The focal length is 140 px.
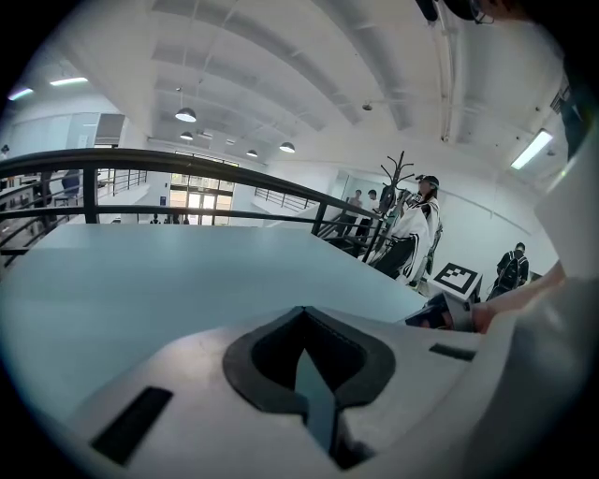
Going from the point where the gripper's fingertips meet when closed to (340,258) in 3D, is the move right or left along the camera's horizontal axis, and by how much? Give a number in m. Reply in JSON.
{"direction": "right", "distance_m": 0.169}

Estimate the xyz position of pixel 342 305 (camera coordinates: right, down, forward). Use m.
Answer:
(0.099, 0.164, 0.309)

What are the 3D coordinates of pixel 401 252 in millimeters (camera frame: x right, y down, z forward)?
(551, 84, 666)

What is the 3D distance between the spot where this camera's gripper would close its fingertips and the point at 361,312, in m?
0.265

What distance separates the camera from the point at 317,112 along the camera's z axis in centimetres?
336.7

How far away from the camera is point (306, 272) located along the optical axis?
1.364 ft

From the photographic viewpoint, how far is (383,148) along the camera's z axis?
3.180 meters

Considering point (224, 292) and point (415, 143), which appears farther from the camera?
point (415, 143)

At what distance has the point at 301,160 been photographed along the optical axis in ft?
16.084

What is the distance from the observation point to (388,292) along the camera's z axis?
16.30 inches

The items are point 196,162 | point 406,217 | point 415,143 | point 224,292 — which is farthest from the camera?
point 415,143

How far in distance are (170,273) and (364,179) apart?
18.584ft

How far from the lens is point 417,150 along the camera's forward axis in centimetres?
263.1

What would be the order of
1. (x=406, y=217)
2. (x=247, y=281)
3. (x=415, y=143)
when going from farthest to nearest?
1. (x=415, y=143)
2. (x=406, y=217)
3. (x=247, y=281)

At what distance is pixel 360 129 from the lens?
11.282 ft

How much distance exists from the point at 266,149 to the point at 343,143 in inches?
141.68

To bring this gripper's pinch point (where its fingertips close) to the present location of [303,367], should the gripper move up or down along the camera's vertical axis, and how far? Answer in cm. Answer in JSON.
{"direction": "down", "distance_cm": 12.0}

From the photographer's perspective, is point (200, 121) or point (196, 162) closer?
point (196, 162)

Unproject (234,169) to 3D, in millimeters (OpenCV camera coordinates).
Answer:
(-316, -322, 607)

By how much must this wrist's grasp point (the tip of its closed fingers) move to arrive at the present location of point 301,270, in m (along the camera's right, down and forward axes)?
(-0.003, 0.050, 0.308)

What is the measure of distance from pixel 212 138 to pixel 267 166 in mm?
2666

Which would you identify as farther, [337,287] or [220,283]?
[337,287]

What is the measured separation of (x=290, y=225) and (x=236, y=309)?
2.509 m

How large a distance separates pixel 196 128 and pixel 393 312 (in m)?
6.741

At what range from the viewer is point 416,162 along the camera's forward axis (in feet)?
8.944

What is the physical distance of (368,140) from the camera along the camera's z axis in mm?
3382

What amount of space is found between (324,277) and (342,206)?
3.610 ft
